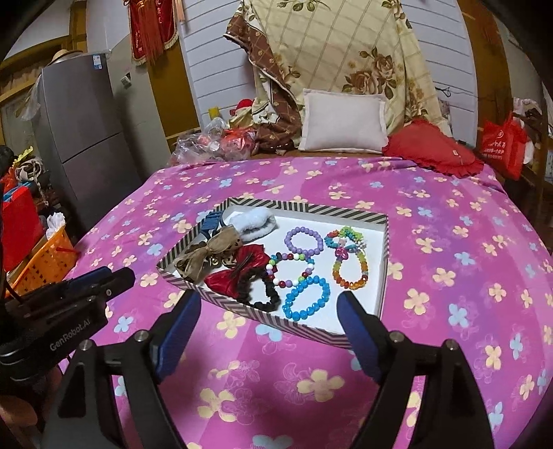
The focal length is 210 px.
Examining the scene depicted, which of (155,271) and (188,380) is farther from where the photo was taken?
(155,271)

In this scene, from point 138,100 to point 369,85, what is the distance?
1.666 meters

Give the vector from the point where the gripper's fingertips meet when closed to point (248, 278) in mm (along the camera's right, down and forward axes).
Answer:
(-27, 22, 162)

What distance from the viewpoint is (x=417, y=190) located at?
0.427m

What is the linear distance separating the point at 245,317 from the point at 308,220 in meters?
0.220

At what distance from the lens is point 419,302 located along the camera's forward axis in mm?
216

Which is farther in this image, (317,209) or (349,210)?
(317,209)

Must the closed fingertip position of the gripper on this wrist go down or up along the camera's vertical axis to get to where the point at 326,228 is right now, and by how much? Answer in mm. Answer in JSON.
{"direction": "up", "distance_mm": 51}

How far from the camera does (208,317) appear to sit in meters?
0.267

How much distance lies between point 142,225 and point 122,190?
1000 mm

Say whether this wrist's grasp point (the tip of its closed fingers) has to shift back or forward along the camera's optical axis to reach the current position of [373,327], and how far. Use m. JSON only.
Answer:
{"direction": "back", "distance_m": 0.053}

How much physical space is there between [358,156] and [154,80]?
1449 mm

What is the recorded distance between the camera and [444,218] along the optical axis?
1.073 ft

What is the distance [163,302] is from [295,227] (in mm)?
267

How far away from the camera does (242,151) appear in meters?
0.859

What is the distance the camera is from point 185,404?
168mm

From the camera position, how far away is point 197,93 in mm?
1096

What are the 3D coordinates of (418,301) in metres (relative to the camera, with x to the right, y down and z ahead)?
(0.200, 0.085, 0.217)

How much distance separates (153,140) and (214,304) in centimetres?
167.5

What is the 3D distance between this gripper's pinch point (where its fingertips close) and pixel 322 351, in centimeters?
13.3

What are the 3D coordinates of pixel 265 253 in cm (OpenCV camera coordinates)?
(-0.2, 2.7, 32.8)

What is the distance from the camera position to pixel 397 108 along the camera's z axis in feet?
2.409

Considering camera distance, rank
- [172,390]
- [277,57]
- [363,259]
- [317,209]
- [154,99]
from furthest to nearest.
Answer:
1. [154,99]
2. [277,57]
3. [317,209]
4. [363,259]
5. [172,390]

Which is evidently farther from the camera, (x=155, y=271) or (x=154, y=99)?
(x=154, y=99)

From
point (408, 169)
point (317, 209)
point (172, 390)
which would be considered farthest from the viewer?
point (408, 169)

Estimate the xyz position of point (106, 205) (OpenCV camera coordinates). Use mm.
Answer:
(-1067, -207, 1105)

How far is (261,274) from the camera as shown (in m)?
0.293
